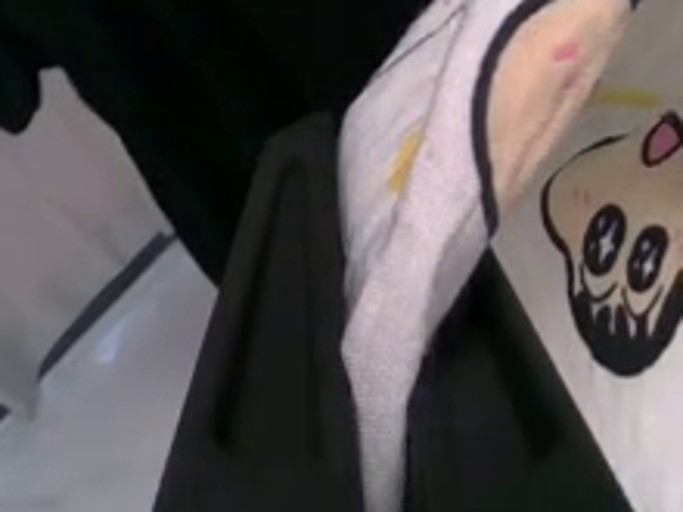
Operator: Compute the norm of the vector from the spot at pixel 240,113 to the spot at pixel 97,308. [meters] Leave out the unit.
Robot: 1.00
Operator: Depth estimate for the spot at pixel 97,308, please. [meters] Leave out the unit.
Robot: 1.65
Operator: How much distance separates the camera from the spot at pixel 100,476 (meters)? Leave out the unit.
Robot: 1.47
